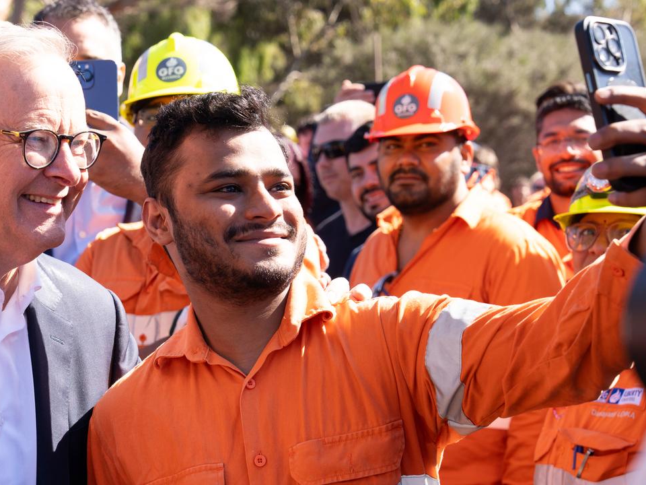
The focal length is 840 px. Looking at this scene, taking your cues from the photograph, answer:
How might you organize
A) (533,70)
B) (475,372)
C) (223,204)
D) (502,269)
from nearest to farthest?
1. (475,372)
2. (223,204)
3. (502,269)
4. (533,70)

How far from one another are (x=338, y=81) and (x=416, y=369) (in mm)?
18971

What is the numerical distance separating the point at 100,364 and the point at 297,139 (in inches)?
254

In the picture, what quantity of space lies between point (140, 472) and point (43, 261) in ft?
2.88

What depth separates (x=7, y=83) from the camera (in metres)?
2.39

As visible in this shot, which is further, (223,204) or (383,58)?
(383,58)

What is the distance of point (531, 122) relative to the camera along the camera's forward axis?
2292 centimetres

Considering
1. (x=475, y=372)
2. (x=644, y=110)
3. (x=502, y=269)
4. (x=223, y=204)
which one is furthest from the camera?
(x=502, y=269)

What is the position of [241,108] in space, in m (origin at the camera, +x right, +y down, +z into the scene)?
(-0.26, -0.43, 2.69)

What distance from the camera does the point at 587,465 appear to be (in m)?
3.18

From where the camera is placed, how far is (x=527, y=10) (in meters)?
32.0

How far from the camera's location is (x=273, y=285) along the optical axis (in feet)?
8.17

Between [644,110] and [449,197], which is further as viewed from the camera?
[449,197]

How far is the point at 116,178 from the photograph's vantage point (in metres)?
3.56

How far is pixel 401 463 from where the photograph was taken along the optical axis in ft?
7.75

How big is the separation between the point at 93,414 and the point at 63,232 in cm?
57

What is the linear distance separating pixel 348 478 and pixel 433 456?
12.3 inches

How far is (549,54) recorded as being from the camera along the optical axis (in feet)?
78.8

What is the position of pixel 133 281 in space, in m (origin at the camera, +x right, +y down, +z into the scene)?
(-0.89, 0.18, 3.93)

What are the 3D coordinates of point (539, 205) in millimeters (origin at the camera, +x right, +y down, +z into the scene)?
(1385, -235, 5445)

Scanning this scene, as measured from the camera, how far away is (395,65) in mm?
21703

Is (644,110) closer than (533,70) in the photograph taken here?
Yes

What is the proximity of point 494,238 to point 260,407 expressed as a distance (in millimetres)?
2092
